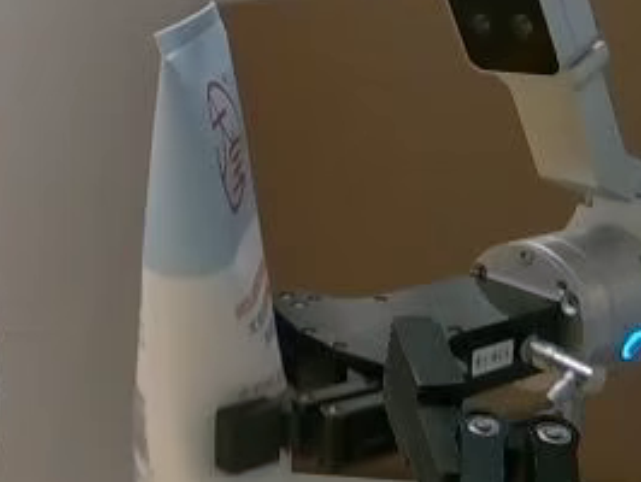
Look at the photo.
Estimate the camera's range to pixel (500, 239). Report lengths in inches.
38.2
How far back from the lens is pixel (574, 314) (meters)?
0.370
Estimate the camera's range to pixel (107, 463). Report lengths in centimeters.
82.5
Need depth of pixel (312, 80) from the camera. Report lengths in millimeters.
1009
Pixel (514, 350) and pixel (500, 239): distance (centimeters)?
62.2
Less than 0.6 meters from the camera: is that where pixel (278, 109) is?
Nope.
